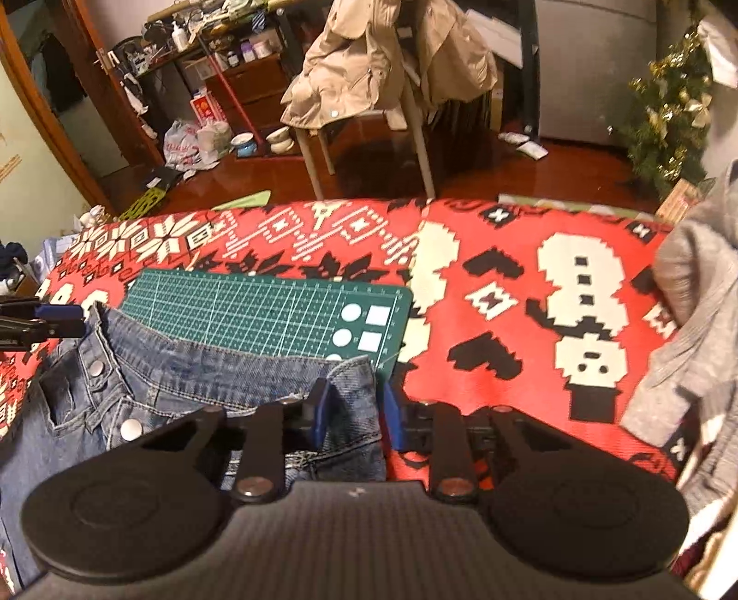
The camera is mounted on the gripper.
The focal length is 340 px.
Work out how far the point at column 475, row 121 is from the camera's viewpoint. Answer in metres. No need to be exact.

1.23 metres

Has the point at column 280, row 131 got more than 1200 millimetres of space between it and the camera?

Yes

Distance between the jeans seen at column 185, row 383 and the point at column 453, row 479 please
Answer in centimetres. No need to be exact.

20 centimetres

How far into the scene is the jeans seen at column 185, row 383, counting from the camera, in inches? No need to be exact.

8 inches

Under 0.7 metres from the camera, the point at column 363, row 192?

No

